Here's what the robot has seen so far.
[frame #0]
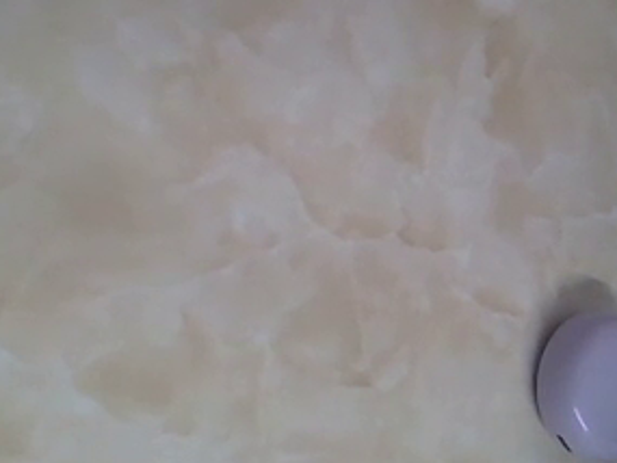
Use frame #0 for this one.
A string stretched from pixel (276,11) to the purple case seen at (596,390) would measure 16 cm.
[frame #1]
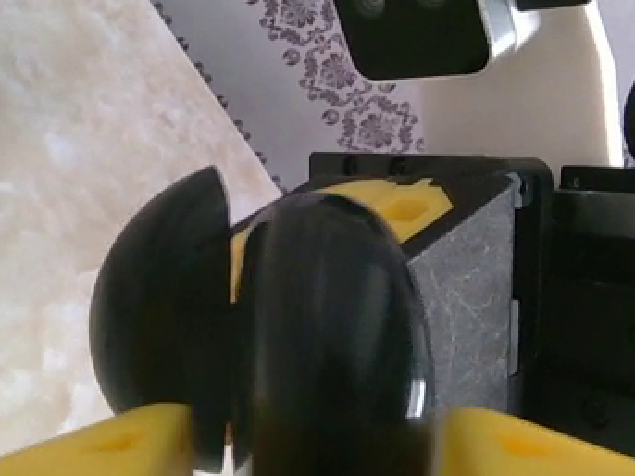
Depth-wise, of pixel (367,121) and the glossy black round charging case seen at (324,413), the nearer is the glossy black round charging case seen at (324,413).
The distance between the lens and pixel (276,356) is 8 cm.
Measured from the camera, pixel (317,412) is 8 cm away.
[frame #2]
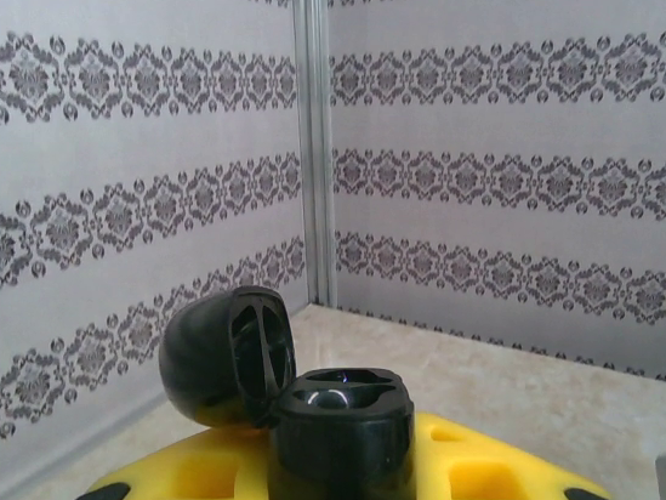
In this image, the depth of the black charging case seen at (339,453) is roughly 6 cm.
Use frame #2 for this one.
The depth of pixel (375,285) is 78 cm.
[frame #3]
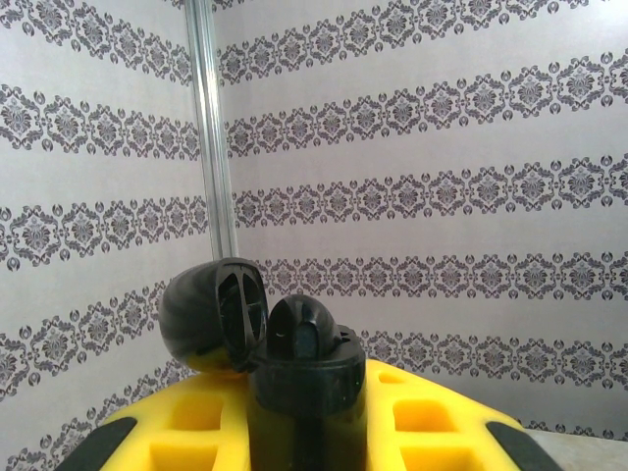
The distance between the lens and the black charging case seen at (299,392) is 7 cm.
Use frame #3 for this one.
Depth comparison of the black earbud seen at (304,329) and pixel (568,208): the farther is pixel (568,208).
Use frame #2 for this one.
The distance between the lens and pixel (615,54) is 53 cm.
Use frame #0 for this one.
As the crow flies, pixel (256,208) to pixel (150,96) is 4 cm.
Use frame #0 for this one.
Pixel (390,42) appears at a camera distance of 26 cm.
